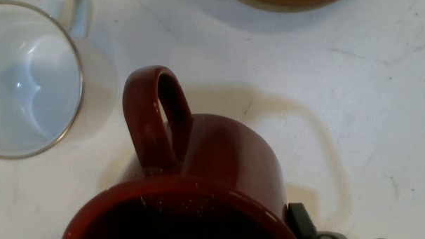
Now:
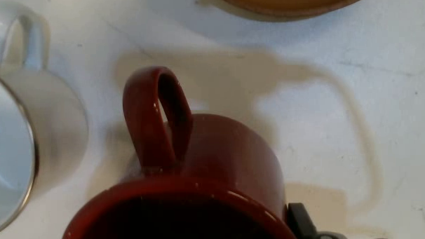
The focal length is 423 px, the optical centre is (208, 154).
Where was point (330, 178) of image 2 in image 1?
[315, 146]
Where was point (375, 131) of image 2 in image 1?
[355, 108]
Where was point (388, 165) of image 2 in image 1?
[364, 138]
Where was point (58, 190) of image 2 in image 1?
[86, 141]
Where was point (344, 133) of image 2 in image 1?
[329, 108]
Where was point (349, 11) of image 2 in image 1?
[339, 8]
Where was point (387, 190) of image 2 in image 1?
[362, 160]
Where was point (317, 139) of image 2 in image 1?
[306, 112]
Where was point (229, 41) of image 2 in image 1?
[239, 26]
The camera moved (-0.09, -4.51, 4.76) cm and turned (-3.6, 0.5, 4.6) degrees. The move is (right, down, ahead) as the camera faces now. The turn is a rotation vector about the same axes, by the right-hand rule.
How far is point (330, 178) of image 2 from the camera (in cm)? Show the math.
Same point in image 1: (315, 146)
Lens distortion: small
With the camera's turn undone = (315, 146) rotated by (3.6, -0.5, -4.6) degrees = (309, 111)
Shift in y = 111 - 178 = -67 px
Pixels from centre = 111 - 154 = -43 px
Depth = (focal length * move down - pixels from centre * move ahead) / shift = (423 * (-4.51) - (-43) * 4.76) / (-67) = (-1907.73 - (-204.68)) / (-67) = -1703.05 / (-67) = 25.4 cm
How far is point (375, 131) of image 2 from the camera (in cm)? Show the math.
Same point in image 1: (355, 108)
Lens distortion: small
With the camera's turn undone = (355, 108) rotated by (3.6, -0.5, -4.6) degrees = (347, 69)
Shift in y = 69 - 131 = -62 px
Pixels from centre = 69 - 154 = -85 px
Depth = (focal length * move down - pixels from centre * move ahead) / shift = (423 * (-4.51) - (-85) * 4.76) / (-62) = (-1907.73 - (-404.6)) / (-62) = -1503.13 / (-62) = 24.2 cm
